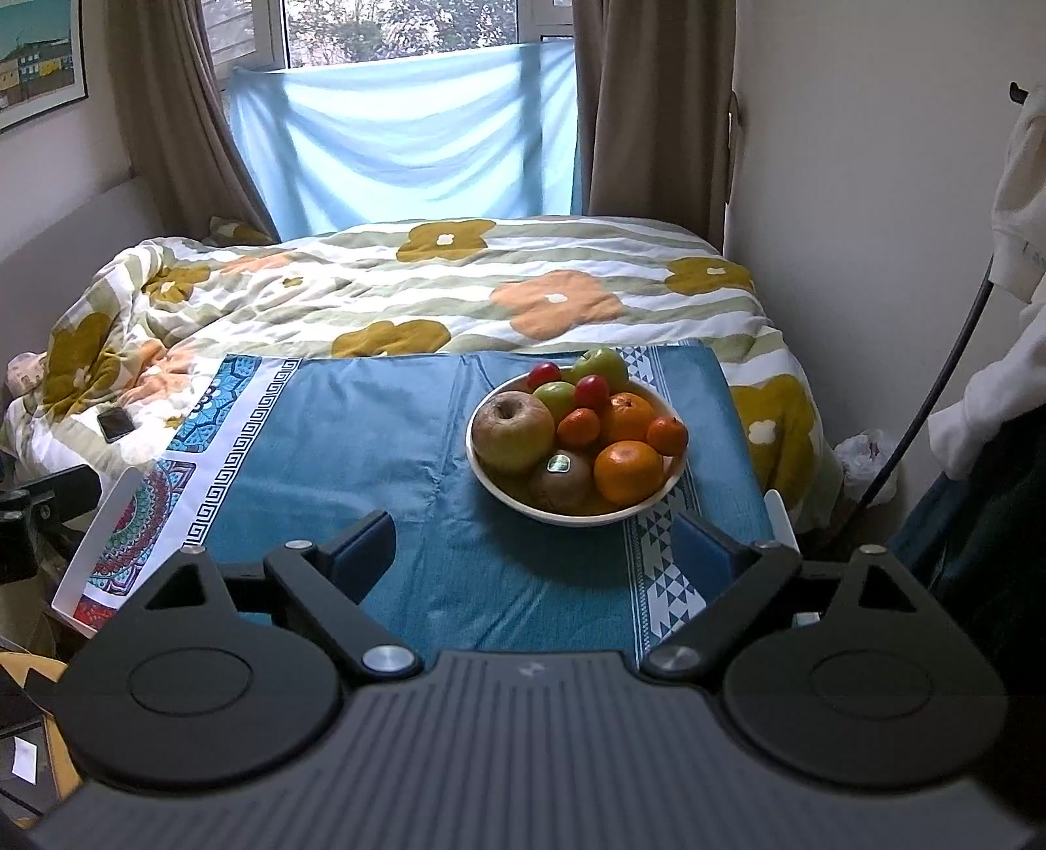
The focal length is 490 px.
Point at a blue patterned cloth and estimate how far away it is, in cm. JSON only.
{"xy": [367, 445], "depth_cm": 47.7}
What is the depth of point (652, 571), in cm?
35.8
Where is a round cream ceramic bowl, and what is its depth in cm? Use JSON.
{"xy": [576, 510], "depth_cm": 38.6}
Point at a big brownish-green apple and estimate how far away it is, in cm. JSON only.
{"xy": [514, 432], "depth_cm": 39.6}
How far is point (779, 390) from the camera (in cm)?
75.9
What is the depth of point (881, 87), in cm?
60.3
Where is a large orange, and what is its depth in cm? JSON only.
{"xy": [628, 473], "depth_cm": 37.7}
